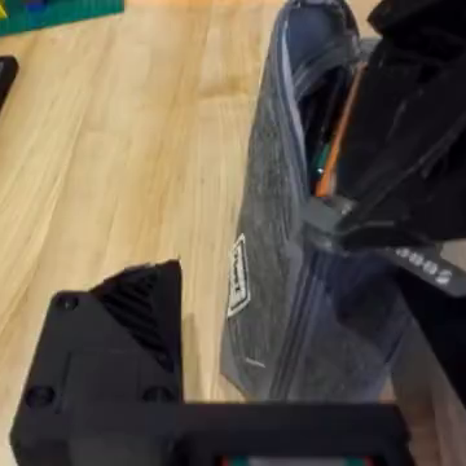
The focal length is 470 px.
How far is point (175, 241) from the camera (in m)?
0.30
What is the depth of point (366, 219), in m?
0.14
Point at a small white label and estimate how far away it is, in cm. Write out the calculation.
Pixel: (240, 272)
Endpoints: (238, 313), (243, 235)
Apparent span = √((243 - 238)² + (313 - 235)²) = 78 px
True span ≈ 3.7 cm
Depth = focal length · true span / apparent span = 470 · 3.7 / 78 = 22.3 cm
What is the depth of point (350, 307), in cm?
18.4
